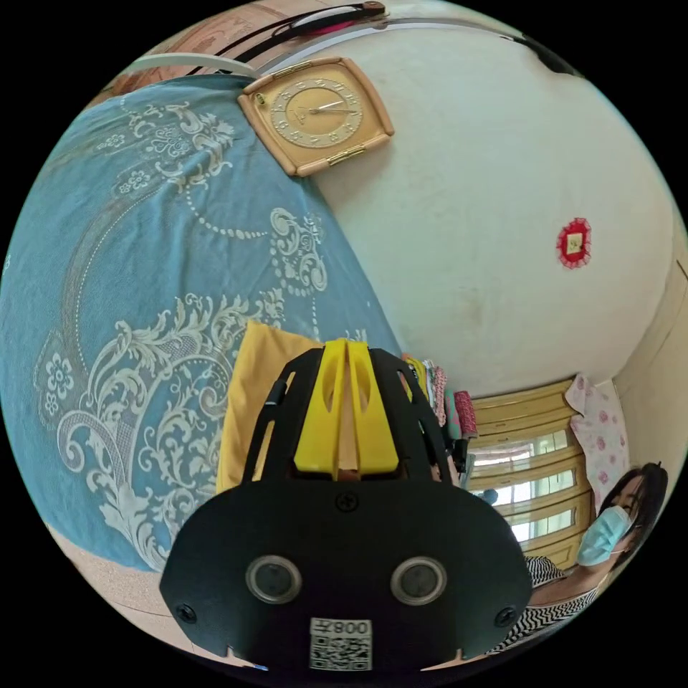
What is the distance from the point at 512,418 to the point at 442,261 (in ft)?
8.27

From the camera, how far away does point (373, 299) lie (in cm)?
142.0

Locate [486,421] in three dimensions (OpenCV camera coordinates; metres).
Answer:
(2.023, 1.014, 2.387)

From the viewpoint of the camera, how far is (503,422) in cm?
223.4

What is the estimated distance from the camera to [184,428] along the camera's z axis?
0.29 metres

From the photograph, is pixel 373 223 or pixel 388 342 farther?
pixel 388 342

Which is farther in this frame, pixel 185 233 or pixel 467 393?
pixel 467 393

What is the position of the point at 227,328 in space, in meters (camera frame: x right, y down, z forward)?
(-0.279, -0.052, 0.430)

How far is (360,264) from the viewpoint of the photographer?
1341 millimetres

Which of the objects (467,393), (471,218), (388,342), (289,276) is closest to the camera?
(289,276)

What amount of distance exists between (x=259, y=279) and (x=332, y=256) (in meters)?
0.54

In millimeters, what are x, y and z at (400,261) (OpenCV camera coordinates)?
(379, -609, 1277)

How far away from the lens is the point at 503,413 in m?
2.31

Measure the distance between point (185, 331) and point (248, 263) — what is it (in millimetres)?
273

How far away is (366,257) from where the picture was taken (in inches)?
50.99

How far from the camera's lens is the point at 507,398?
241.1 centimetres

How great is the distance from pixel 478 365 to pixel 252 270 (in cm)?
245.0

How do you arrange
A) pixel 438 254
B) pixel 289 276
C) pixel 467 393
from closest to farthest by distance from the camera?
pixel 289 276 < pixel 438 254 < pixel 467 393

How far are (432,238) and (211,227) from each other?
1216 millimetres

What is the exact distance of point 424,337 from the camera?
6.054 feet

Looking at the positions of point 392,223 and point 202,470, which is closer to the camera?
point 202,470

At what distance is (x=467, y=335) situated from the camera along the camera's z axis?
173.6 centimetres

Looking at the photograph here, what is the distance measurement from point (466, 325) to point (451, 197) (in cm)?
112.3
